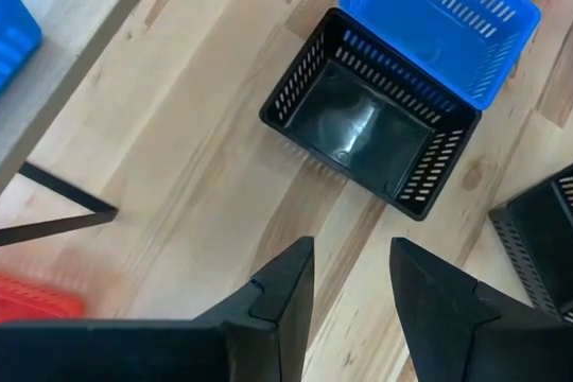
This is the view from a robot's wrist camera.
Depth-wise, along the approach, the black basket at <357, 104> lies in front of the fingers by 24.5 cm.
The side offset from the fingertips to the blue basket at <463, 37> works out to 13.0 cm to the right.
In the plane perpendicular to the gripper's axis, the tool must move to align with the red basket at <19, 300> by 23.1 cm to the left and 10.0 cm down.
